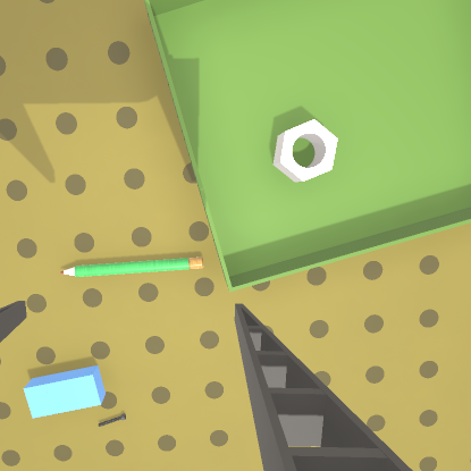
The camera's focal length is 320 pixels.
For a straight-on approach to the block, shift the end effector 7.7 cm left and 11.2 cm down.
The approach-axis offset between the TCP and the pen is 9.6 cm.
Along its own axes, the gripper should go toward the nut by 12.4 cm right and 8.8 cm up.
